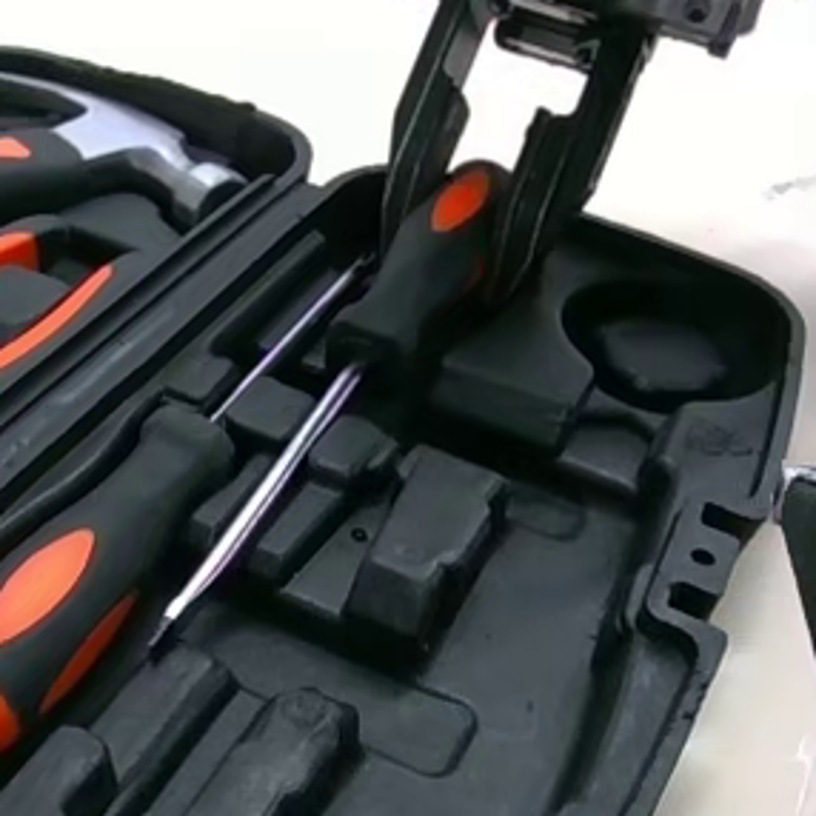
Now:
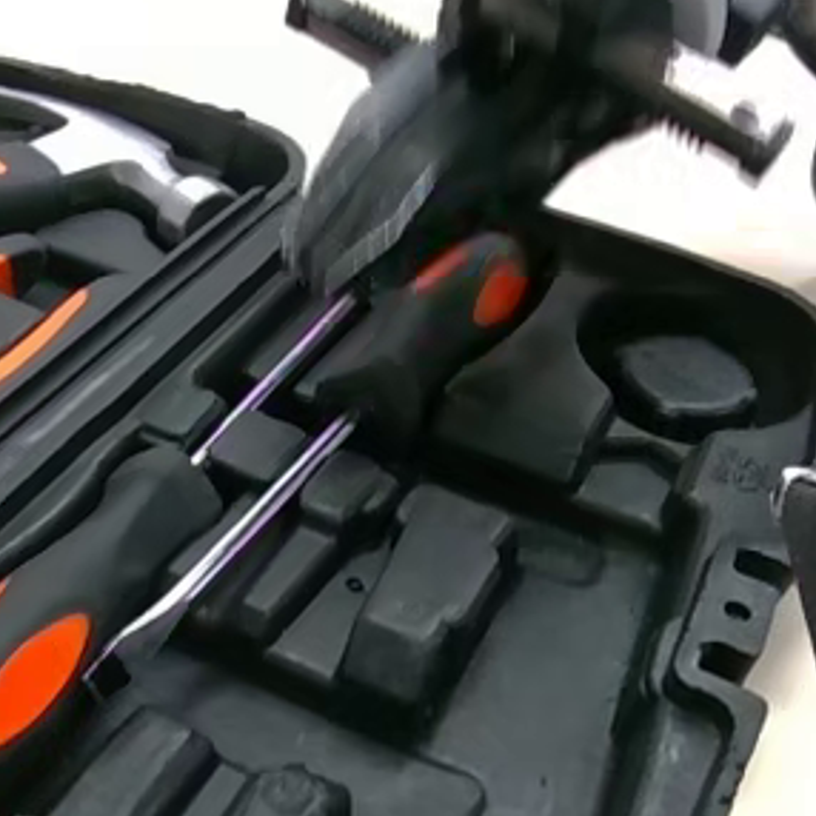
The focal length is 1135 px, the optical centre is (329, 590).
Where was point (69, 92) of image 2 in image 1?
[88, 83]
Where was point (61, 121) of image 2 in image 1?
[79, 109]
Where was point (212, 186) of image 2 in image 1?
[223, 173]
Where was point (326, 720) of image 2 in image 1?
[333, 654]
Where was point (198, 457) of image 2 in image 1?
[215, 419]
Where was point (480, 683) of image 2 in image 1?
[473, 623]
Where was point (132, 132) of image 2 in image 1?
[147, 121]
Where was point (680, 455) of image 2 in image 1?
[654, 424]
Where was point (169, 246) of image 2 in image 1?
[185, 228]
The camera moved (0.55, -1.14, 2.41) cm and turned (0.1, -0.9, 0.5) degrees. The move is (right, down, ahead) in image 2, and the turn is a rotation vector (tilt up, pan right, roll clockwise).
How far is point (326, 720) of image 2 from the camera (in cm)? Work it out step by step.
Same point in image 1: (333, 654)
Lens distortion: small
With the camera's turn undone = (333, 654) rotated by (-0.1, 0.9, -0.5) degrees = (351, 656)
Disparity in y = 656 - 720 = -64 px
Pixels from centre = 656 - 590 = 66 px
Depth = (focal length * move down - pixels from centre * move ahead) / disparity = (1135 * (-1.14) - 66 * 2.41) / (-64) = (-1293.9 - 159.06) / (-64) = -1452.96 / (-64) = 22.7 cm
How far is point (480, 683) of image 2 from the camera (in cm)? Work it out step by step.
Same point in image 1: (473, 623)
Lens distortion: small
With the camera's turn undone = (473, 623) rotated by (-0.1, 0.9, -0.5) degrees = (491, 624)
Disparity in y = 624 - 683 = -59 px
Pixels from centre = 624 - 590 = 34 px
Depth = (focal length * move down - pixels from centre * move ahead) / disparity = (1135 * (-1.14) - 34 * 2.41) / (-59) = (-1293.9 - 81.94) / (-59) = -1375.84 / (-59) = 23.3 cm
